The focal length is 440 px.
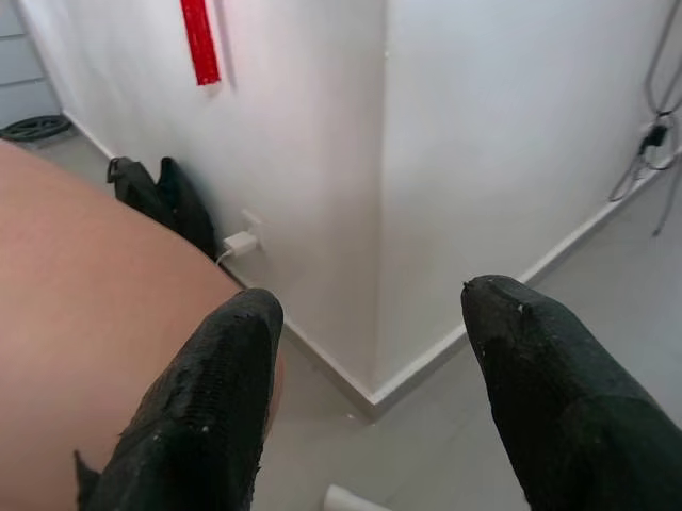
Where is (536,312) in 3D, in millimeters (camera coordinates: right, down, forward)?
(33, 10, 74)

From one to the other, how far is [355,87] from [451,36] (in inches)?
5.14

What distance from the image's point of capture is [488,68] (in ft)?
1.96

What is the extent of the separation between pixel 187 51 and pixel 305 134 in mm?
362

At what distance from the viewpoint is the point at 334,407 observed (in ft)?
3.00

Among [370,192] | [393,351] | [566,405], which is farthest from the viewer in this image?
[393,351]

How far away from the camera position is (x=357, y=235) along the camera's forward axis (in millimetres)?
671

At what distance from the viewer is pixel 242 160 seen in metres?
0.85

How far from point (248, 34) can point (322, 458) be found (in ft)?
2.50

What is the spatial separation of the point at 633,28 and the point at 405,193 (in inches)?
25.14

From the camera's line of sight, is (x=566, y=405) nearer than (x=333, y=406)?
Yes

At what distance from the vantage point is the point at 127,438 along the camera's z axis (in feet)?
0.20

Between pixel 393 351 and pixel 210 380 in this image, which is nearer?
pixel 210 380

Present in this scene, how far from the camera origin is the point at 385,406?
89.1 cm

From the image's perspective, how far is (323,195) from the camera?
0.69 m

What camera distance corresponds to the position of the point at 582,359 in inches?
2.49

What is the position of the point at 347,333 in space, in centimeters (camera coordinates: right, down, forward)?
(0.6, 15.2, 84.0)

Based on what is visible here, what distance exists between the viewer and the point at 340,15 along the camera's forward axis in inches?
19.63

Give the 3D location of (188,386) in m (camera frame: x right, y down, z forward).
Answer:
(-0.023, 0.019, 0.063)

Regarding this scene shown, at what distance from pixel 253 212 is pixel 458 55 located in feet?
1.74

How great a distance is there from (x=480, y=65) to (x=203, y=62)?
0.45 meters

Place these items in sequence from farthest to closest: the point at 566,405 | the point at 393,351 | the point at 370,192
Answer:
the point at 393,351 > the point at 370,192 > the point at 566,405
